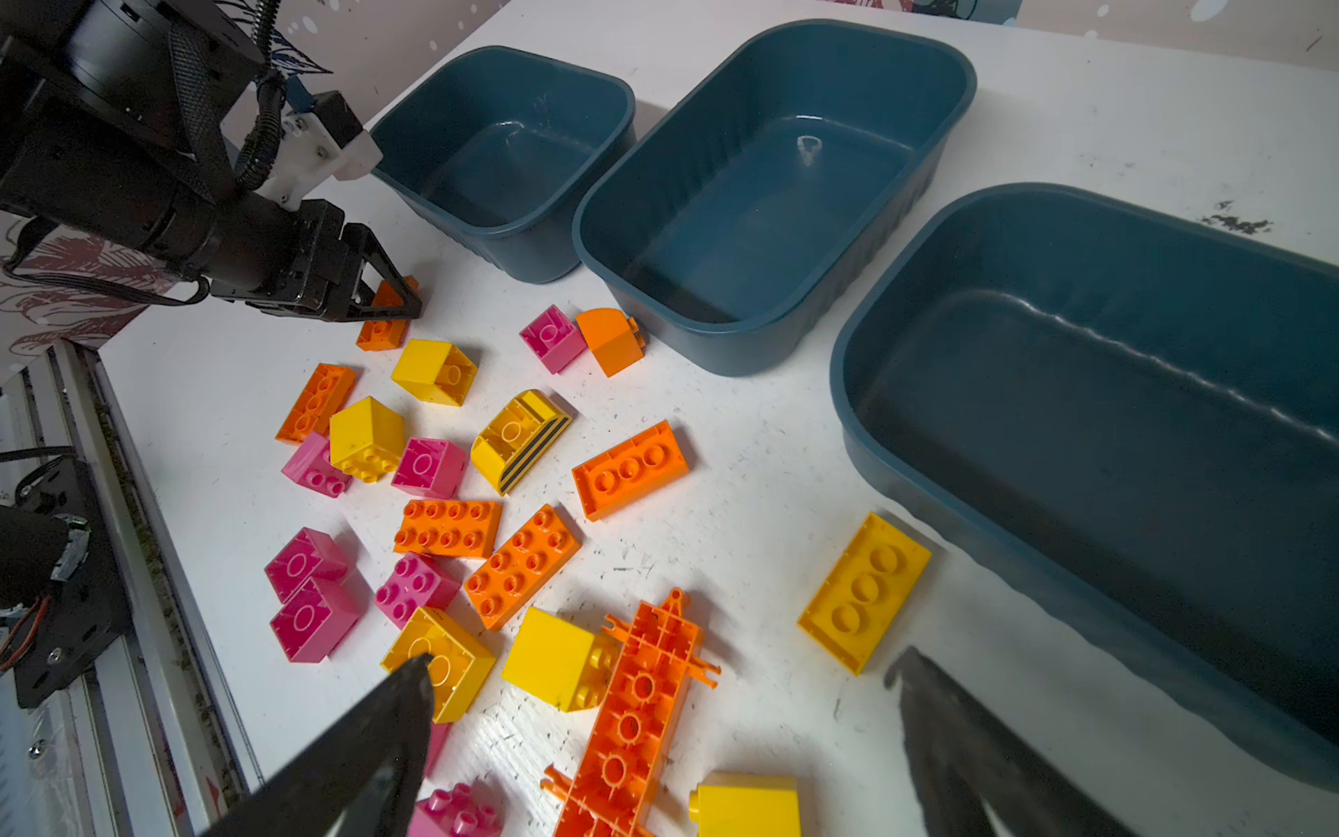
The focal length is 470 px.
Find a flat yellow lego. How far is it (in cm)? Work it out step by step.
Position in the image: (862, 590)
Opposite edges: (826, 651), (904, 534)
Apparent size = sqrt((904 - 826)^2 + (651 - 534)^2) = 141 px
True size ≈ 6.3 cm
Depth = focal length * true size / apparent size = 470 * 6.3 / 141 = 21.0 cm
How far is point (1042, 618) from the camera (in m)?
0.208
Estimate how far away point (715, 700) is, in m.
0.224
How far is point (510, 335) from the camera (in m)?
0.363
